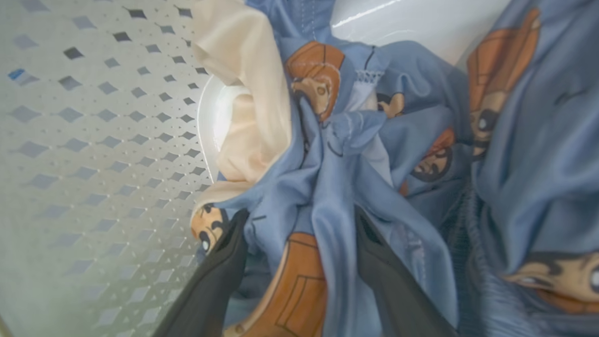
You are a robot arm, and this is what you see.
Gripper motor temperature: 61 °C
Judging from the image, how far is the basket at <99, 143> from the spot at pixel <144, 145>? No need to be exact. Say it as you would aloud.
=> Twenty-two millimetres.
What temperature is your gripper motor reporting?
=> 61 °C
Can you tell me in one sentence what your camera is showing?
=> My gripper is over a crumpled pile of blue fabric printed with cartoon faces, with some cream fabric too, beside a pale perforated surface.
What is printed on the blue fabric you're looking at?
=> Cartoon character faces
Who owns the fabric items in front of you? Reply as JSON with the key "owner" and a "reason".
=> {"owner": null, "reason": "I can't tell from the photo who owns them."}
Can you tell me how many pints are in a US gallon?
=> 8 pints
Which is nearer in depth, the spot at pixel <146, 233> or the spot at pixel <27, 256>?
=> The spot at pixel <27, 256>.
